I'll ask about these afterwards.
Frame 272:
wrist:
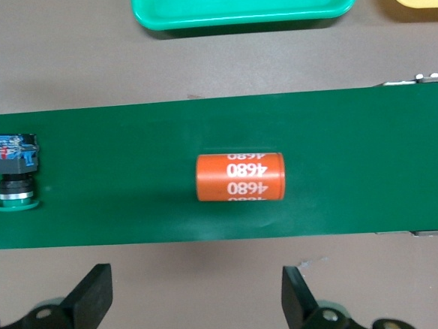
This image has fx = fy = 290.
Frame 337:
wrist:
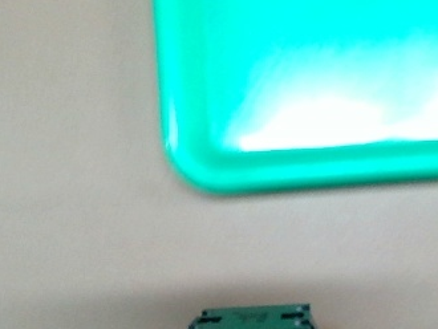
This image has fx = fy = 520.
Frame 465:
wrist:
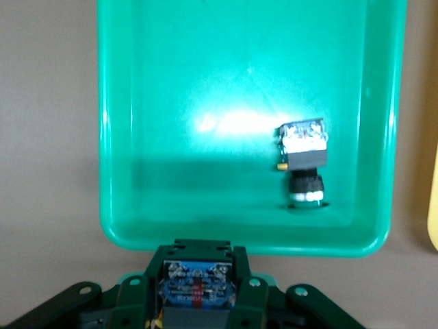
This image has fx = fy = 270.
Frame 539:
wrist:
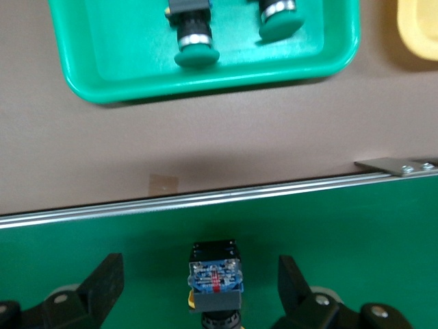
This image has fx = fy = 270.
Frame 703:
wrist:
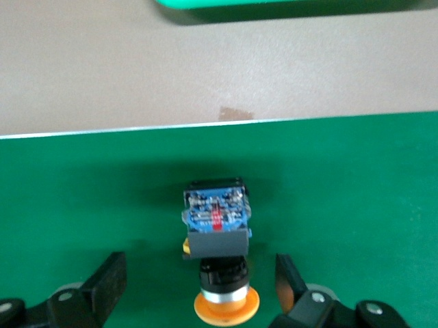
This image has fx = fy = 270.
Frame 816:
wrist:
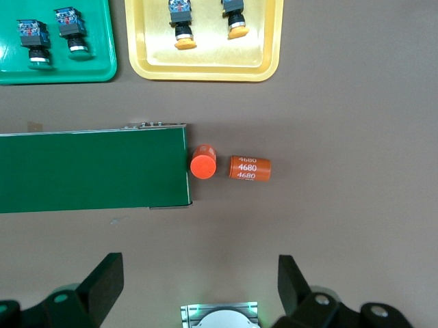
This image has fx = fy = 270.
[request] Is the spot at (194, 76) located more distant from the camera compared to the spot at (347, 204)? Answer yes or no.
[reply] no
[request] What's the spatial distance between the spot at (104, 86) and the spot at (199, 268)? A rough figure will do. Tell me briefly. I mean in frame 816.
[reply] Roughly 0.46 metres in a straight line.
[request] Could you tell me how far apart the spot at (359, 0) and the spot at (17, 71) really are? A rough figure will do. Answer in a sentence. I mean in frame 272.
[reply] That's roughly 0.43 metres.
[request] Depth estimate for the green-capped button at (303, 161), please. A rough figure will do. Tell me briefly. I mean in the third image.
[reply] Estimated at 0.22 metres.
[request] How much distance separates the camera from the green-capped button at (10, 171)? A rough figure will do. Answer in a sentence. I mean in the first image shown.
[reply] The green-capped button at (10, 171) sits about 0.29 metres away.
